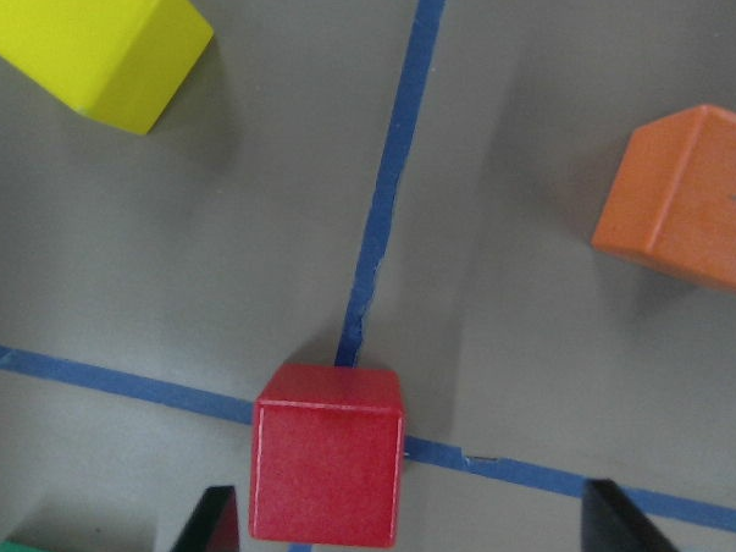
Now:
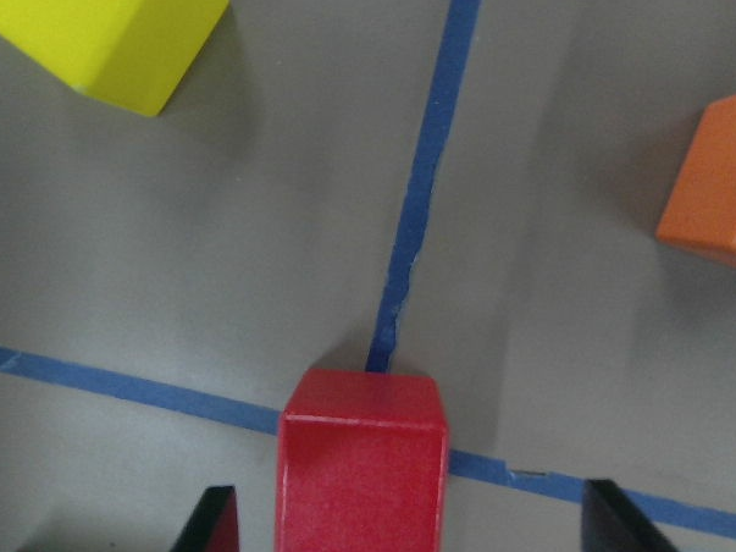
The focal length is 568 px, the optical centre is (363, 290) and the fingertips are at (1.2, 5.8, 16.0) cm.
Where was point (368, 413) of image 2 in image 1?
[334, 399]
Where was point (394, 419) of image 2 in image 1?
[357, 404]
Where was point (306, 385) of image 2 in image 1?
[280, 376]
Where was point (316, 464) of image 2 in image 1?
[287, 445]
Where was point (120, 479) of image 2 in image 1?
[106, 468]
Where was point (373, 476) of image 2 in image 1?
[337, 455]
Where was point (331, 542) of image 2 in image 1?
[300, 515]
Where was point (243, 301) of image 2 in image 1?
[223, 302]
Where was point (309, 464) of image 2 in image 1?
[280, 445]
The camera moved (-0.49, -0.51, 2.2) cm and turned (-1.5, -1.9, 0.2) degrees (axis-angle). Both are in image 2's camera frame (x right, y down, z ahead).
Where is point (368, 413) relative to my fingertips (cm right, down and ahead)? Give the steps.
In image 1: (334, 399)
Lens distortion: small
With the camera's turn undone = (334, 399) rotated by (1.5, 1.9, -0.2) degrees = (353, 384)
Parallax in y = 384 - 413 = -29 px
Pixels from centre = 384 - 290 = 94 px
Depth = (focal length × move down - pixels from centre × move ahead) / parallax = (568 × (-0.51) - 94 × 2.2) / (-29) = (-289.68 - 206.8) / (-29) = -496.48 / (-29) = 17.1 cm
Right of the camera = (x - centre x) × depth / focal length = (368 - 363) × 17.1 / 568 = 0.2 cm
Down from the camera = (y - centre y) × depth / focal length = (413 - 290) × 17.1 / 568 = 3.7 cm
From the fingertips = (right, down, depth) - fingertips = (0.2, 3.7, 17.1) - (1.2, 5.8, 16.0) = (-1.0, -2.1, 1.1) cm
Would closing now pinch that exact spot? no
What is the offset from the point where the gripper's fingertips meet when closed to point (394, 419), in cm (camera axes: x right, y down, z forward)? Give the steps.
In image 1: (357, 404)
Lens distortion: small
With the camera's turn undone = (357, 404) rotated by (1.5, 1.9, -0.2) degrees = (376, 389)
Parallax in y = 389 - 419 = -30 px
Pixels from centre = 389 - 290 = 99 px
Depth = (focal length × move down - pixels from centre × move ahead) / parallax = (568 × (-0.51) - 99 × 2.2) / (-30) = (-289.68 - 217.8) / (-30) = -507.48 / (-30) = 16.9 cm
Right of the camera = (x - centre x) × depth / focal length = (394 - 363) × 16.9 / 568 = 0.9 cm
Down from the camera = (y - centre y) × depth / focal length = (419 - 290) × 16.9 / 568 = 3.8 cm
From the fingertips = (right, down, depth) - fingertips = (0.9, 3.8, 16.9) - (1.2, 5.8, 16.0) = (-0.3, -2.0, 0.9) cm
Would closing now pinch that exact spot? no
